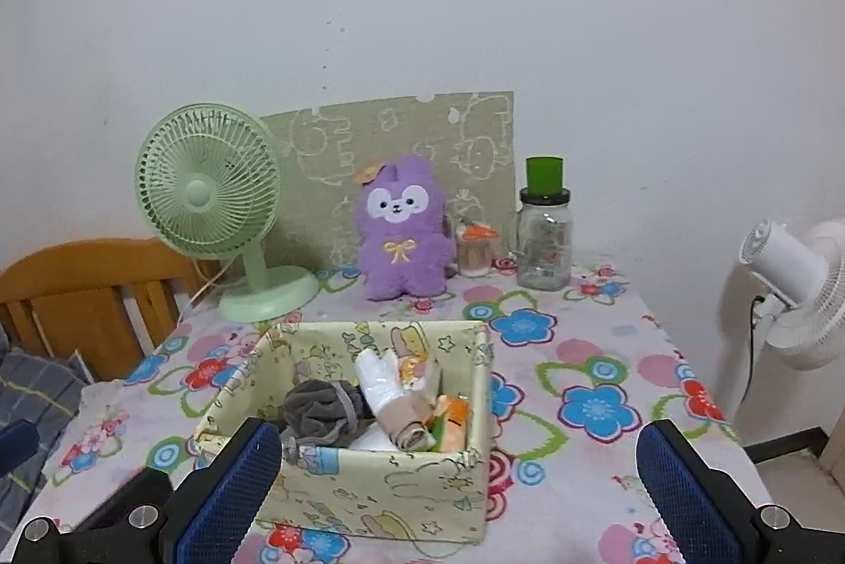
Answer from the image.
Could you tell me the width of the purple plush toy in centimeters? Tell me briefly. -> Maybe 12.5 cm.
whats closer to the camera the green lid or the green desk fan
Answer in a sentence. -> That would be the green desk fan.
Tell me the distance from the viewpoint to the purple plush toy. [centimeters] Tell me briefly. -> Looks like 61.8 cm.
